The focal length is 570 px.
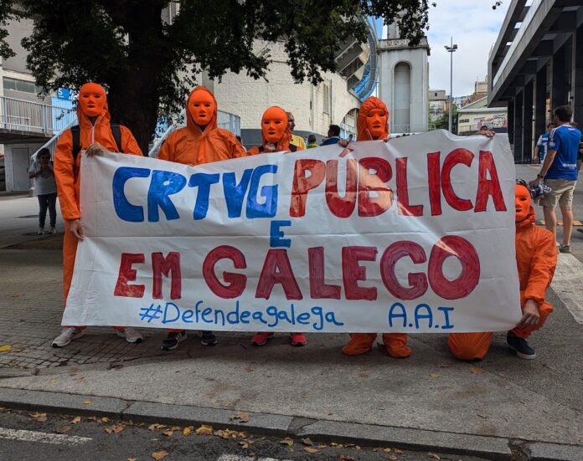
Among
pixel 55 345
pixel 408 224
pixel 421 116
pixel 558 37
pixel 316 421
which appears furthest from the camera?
pixel 421 116

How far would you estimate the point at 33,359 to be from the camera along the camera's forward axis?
4.46 m

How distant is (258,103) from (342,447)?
26.8m

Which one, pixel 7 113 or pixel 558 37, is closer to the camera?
pixel 7 113

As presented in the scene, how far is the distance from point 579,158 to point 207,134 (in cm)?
668

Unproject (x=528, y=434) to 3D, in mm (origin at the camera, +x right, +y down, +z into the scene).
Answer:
(1276, 1102, 3047)

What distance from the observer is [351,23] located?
10148 mm

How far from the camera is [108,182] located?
4.53 meters

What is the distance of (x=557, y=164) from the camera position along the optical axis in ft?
23.7

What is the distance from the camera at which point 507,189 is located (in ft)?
12.7

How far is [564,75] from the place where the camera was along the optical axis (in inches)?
1179

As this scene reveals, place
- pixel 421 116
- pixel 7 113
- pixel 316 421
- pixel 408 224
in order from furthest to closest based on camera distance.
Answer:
pixel 421 116, pixel 7 113, pixel 408 224, pixel 316 421

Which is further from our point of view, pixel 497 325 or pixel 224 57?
pixel 224 57

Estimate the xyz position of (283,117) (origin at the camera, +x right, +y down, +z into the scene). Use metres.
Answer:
(-0.06, -0.90, 4.51)

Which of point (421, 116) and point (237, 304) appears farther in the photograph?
point (421, 116)

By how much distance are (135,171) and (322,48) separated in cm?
637

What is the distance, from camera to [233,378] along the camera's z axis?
3.95 metres

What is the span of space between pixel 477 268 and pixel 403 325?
2.11 ft

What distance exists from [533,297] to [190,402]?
2365mm

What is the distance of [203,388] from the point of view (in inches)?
149

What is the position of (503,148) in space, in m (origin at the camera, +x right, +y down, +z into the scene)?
(1.48, -0.57, 3.95)

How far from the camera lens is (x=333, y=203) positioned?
4.11m

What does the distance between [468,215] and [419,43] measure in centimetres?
801
